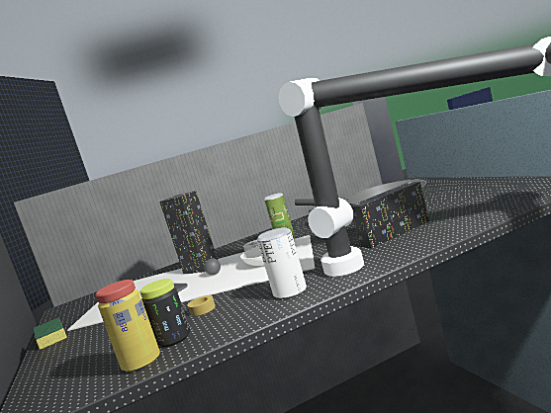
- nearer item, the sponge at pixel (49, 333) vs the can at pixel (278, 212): the sponge
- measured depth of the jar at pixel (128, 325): 684 millimetres
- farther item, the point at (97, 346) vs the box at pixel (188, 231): the box at pixel (188, 231)
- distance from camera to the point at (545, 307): 1295 millimetres
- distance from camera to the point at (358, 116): 1819 millimetres
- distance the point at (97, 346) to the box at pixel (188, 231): 375 millimetres
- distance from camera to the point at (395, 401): 1654 millimetres
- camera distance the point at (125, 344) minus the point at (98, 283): -800 millimetres
